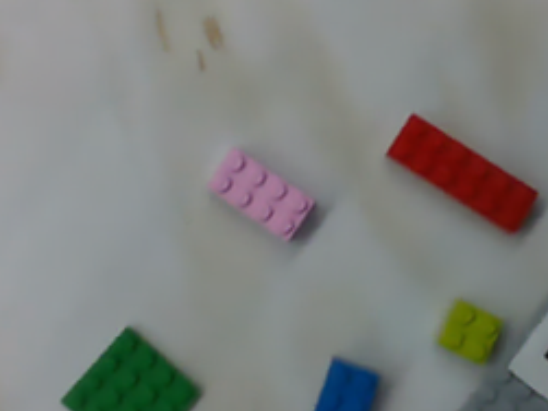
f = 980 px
The red brick at (459,171) to the spot at pixel (29,31), how far in millimeters? Roughly is fine. Say it as you would aloud.
Answer: One hundred forty-eight millimetres.
What's the depth of the pink brick at (267,193) in this frame in millimeters? Roughly is fine. Say it as you would aloud.
Answer: Three hundred fourteen millimetres.
How far does the spot at pixel (116,14) lie from the point of view of this shot in millimeters? Roughly is fine. Say it as you would aloud.
Answer: Three hundred twenty-eight millimetres.
What's the length of the vector from the green plate at (134,392) to the pink brick at (267,193) in millimeters? Roughly is fine. Say it as you would aloud.
Answer: Seventy-seven millimetres.
How far from the camera would you say the blue brick at (341,407) is in millimeters? Roughly is fine. Say it as you would aloud.
Answer: Three hundred thirteen millimetres.
Need depth of the green plate at (134,392) from the camera. Use millimeters. Roughly is fine. Say it as you would aloud.
Answer: Three hundred twenty-one millimetres.
